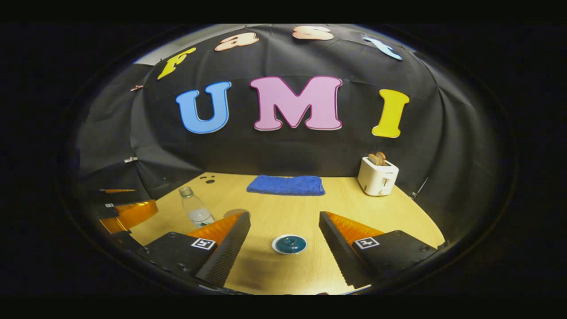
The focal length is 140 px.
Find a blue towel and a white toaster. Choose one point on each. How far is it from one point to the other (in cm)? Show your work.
Blue towel: pixel (302, 185), depth ≈ 67.0 cm
White toaster: pixel (377, 176), depth ≈ 53.2 cm
Offset across the image ≈ 33.1 cm
Depth offset = 67.0 - 53.2 = 13.8 cm
Total distance = √(offset across the image² + depth offset²) = √(33.1² + 13.8²) = 35.9 cm
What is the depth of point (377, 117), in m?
0.553
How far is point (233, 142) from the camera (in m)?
0.684
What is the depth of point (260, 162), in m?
0.742
